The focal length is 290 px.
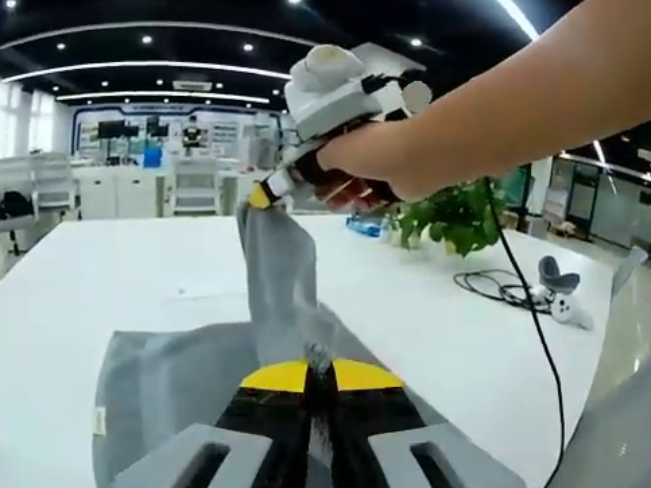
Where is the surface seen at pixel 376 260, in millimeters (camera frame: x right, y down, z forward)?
(146, 49, 810)

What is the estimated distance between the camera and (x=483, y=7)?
184.9cm

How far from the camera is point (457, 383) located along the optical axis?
1.128 ft

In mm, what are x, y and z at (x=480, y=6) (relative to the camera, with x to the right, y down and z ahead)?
(1607, -2444, 1839)

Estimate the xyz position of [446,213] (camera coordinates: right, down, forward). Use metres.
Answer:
(0.342, -0.083, 0.754)

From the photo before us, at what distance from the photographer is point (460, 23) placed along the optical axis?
2.276 metres

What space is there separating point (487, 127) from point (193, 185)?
9.021 feet

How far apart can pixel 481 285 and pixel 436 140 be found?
0.677 m

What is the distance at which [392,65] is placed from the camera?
320.0cm

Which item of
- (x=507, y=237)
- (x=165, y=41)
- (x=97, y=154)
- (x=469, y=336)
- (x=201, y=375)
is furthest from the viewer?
(x=97, y=154)

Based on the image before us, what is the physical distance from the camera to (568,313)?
0.484m

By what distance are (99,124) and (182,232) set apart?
5674 millimetres

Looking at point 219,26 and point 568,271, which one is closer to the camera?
point 568,271

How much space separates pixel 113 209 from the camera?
2.095 m

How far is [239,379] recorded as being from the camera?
1.055ft

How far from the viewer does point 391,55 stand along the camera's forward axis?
3158 mm

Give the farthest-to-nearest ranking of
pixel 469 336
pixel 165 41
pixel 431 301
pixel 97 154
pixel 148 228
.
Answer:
1. pixel 97 154
2. pixel 165 41
3. pixel 148 228
4. pixel 431 301
5. pixel 469 336

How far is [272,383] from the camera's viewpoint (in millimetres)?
89

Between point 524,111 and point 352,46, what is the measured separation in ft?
14.051

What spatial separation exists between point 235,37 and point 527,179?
14.107 feet

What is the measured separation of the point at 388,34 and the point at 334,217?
315.4 cm

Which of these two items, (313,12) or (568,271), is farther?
(313,12)

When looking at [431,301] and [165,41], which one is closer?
[431,301]
